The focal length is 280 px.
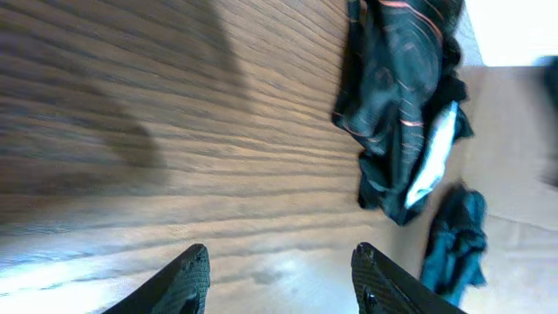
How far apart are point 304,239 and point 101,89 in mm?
166

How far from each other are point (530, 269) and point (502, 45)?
1.866 ft

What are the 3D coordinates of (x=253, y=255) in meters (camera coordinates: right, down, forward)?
(-0.017, 0.059, 0.171)

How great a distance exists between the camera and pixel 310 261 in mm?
227

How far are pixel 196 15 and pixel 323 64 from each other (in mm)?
99

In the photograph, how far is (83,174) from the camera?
9.5cm

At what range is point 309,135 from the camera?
0.193m

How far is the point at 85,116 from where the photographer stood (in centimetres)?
9.2

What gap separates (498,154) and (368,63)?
795 mm

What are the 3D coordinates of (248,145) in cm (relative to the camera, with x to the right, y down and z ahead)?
(-1.7, -0.7, 15.1)

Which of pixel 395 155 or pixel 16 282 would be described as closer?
pixel 16 282

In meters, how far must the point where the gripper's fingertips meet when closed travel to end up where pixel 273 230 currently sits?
0.088

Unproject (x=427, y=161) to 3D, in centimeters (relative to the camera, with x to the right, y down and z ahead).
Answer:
(14.8, 0.4, 28.4)

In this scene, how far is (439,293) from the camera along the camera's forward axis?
604 millimetres

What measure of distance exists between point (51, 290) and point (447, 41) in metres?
0.309

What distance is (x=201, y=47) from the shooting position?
12.0cm

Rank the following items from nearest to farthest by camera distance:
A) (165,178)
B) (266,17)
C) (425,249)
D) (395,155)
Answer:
(165,178)
(266,17)
(395,155)
(425,249)

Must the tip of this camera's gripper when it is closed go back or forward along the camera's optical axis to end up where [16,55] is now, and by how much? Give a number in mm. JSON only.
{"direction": "back", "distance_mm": 18}

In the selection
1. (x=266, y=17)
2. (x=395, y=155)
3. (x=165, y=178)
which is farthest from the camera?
(x=395, y=155)

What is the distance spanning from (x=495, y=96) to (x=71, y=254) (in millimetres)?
978

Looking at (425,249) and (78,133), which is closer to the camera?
(78,133)

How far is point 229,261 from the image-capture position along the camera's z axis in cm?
15.7

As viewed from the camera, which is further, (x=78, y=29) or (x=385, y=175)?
(x=385, y=175)

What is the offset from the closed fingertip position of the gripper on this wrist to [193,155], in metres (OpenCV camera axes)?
(-0.038, -0.035, 0.031)

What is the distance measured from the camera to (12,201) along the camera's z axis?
0.082m

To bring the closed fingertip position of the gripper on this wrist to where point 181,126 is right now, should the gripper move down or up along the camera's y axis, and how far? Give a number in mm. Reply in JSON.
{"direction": "up", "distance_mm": 47}

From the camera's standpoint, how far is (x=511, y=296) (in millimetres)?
747
